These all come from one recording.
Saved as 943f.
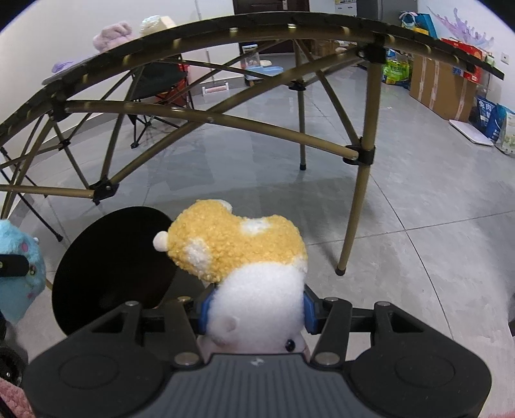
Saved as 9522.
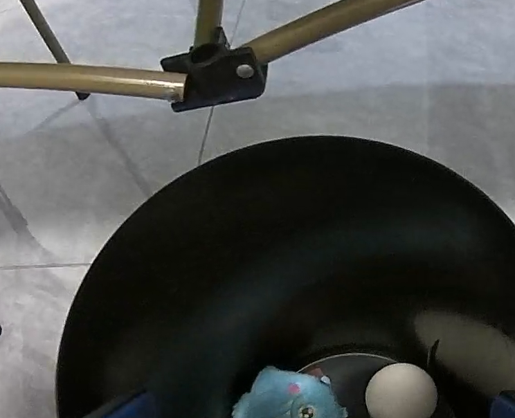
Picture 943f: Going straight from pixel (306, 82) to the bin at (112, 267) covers 61.0 centimetres.
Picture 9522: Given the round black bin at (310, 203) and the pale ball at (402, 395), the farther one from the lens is the pale ball.
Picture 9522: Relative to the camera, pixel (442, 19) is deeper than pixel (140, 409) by 61.3 centimetres.
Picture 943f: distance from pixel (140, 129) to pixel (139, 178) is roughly 65.2 centimetres
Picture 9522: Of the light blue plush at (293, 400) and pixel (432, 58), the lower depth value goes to the light blue plush at (293, 400).
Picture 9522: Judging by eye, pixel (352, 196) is 27.5 centimetres from the camera.
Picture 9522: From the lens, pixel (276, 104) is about 69.4 centimetres away.
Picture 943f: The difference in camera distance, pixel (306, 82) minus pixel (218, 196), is -24.0 centimetres.
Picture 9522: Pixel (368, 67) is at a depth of 69.6 centimetres.
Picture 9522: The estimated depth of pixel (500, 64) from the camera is 64.5 centimetres.
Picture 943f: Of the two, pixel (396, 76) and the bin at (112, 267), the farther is pixel (396, 76).
